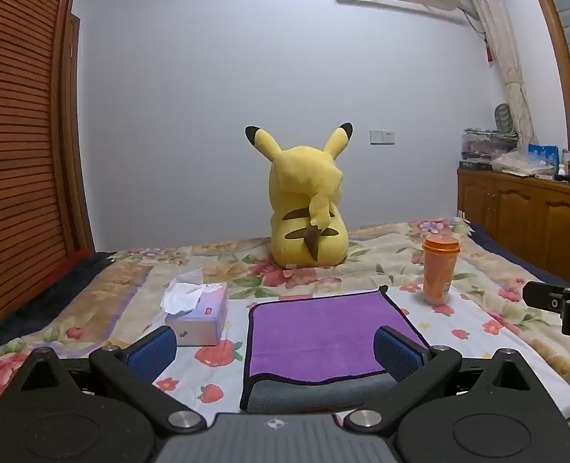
Depth to the yellow Pikachu plush at <308, 212>, please. (in m) Leave out the unit.
0.861
So how far away from us is the orange cup at <440, 269> in this picture (m)? Leave out the unit.
0.549
Distance from camera: which is greater, the wooden cabinet at <530, 212> or the purple towel at <315, 335>?
wooden cabinet
What's the depth to the bedspread at <500, 322> (m)? Leave out the unit.
0.483
dist the bedspread at <500, 322> to the tissue box at <198, 315> (m)? Leave out the unit.
0.576
